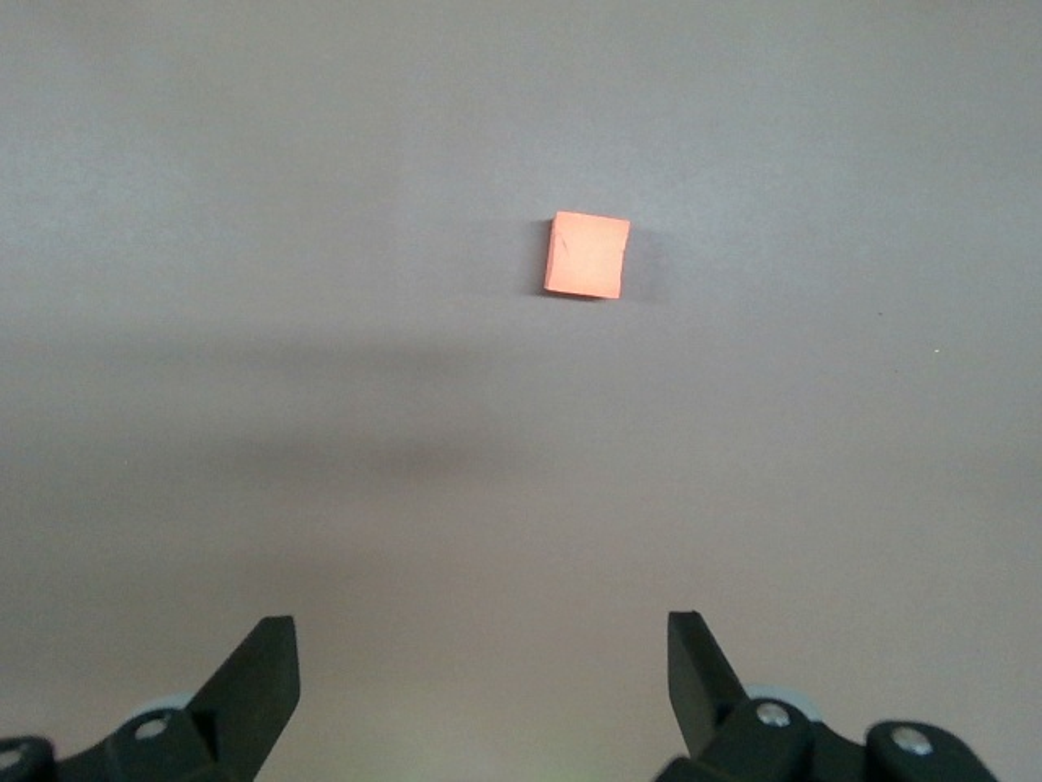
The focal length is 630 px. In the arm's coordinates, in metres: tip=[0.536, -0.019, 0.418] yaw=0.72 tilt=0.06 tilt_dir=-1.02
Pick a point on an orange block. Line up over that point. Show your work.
Orange block: at (588, 243)
Going straight down, the gripper lands at: (513, 375)
Offset right in the image ≈ 0.063 m
Offset up in the image ≈ 0.116 m
Image right, in the arm's axes = (cos(yaw), sin(yaw)) = (cos(0.72), sin(0.72)) = (0.752, 0.659)
Image up, in the arm's axes = (-sin(yaw), cos(yaw)) = (-0.659, 0.752)
Move = offset right × image right + offset up × image up = 0.063 × (0.752, 0.659) + 0.116 × (-0.659, 0.752) = (-0.029, 0.129) m
New position = tip + move = (0.536, -0.019) + (-0.029, 0.129) = (0.507, 0.110) m
Length of the move = √((-0.029)² + 0.129²) = 0.132 m
Lined up before moving (within 0.02 m)? 0.132 ≥ 0.02, so no
